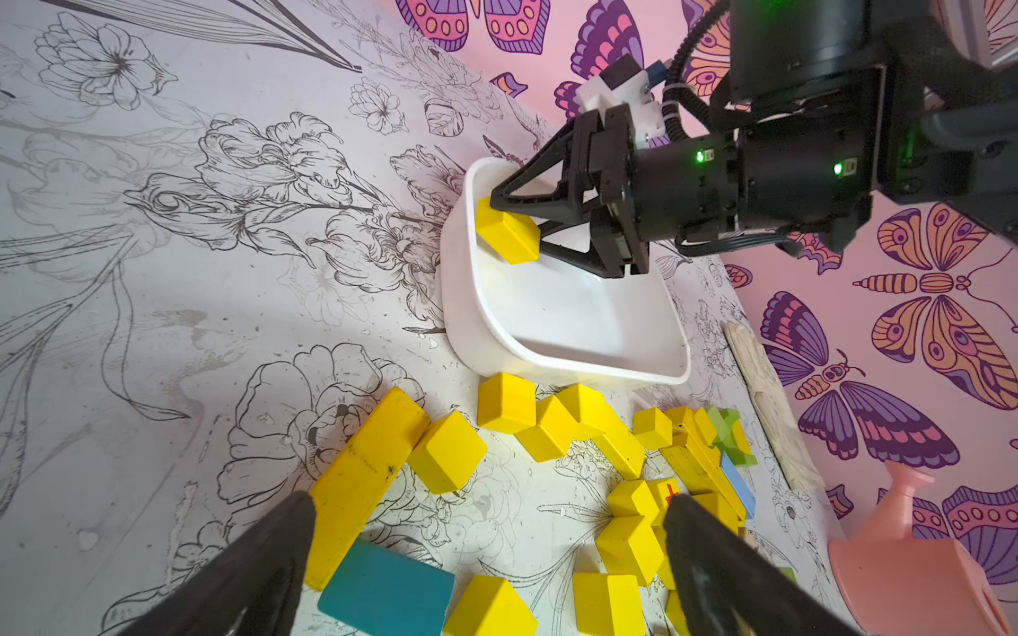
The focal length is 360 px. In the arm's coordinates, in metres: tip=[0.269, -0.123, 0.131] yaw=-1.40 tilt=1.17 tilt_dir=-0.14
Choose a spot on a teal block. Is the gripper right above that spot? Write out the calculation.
Teal block: at (386, 589)
Spot straight below the gripper: (359, 539)
Gap right in the picture ≈ 0.014 m
Gap up in the picture ≈ -0.019 m
Picture right, in the arm's axes = (cos(yaw), sin(yaw)) = (cos(-1.40), sin(-1.40)) = (0.170, -0.985)
Picture up, in the arm's axes = (-sin(yaw), cos(yaw)) = (0.985, 0.170)
Move = gap right × picture right + gap up × picture up = 0.014 × (0.170, -0.985) + (-0.019) × (0.985, 0.170) = (-0.016, -0.017) m
Goal = tip + move = (0.269, -0.123) + (-0.016, -0.017) = (0.253, -0.140) m
Length of the move = √((-0.016)² + (-0.017)²) = 0.023 m
Lined up (within 0.02 m)? 0.023 ≥ 0.02, so no
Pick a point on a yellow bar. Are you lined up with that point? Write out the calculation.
Yellow bar: at (363, 473)
Spot straight below the gripper: (359, 539)
Gap right in the picture ≈ -0.003 m
Gap up in the picture ≈ 0.027 m
Picture right, in the arm's axes = (cos(yaw), sin(yaw)) = (cos(-1.40), sin(-1.40)) = (0.170, -0.985)
Picture up, in the arm's axes = (-sin(yaw), cos(yaw)) = (0.985, 0.170)
Move = gap right × picture right + gap up × picture up = -0.003 × (0.170, -0.985) + 0.027 × (0.985, 0.170) = (0.026, 0.008) m
Goal = tip + move = (0.269, -0.123) + (0.026, 0.008) = (0.295, -0.115) m
Length of the move = √(0.026² + 0.008²) = 0.027 m
Lined up (within 0.02 m)? 0.027 ≥ 0.02, so no
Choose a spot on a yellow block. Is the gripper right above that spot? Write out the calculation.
Yellow block: at (507, 233)
Spot straight below the gripper: (359, 539)
Gap right in the picture ≈ 0.071 m
Gap up in the picture ≈ 0.206 m
Picture right, in the arm's axes = (cos(yaw), sin(yaw)) = (cos(-1.40), sin(-1.40)) = (0.170, -0.985)
Picture up, in the arm's axes = (-sin(yaw), cos(yaw)) = (0.985, 0.170)
Move = gap right × picture right + gap up × picture up = 0.071 × (0.170, -0.985) + 0.206 × (0.985, 0.170) = (0.215, -0.035) m
Goal = tip + move = (0.269, -0.123) + (0.215, -0.035) = (0.484, -0.158) m
Length of the move = √(0.215² + (-0.035)²) = 0.218 m
Lined up (within 0.02 m)? 0.218 ≥ 0.02, so no
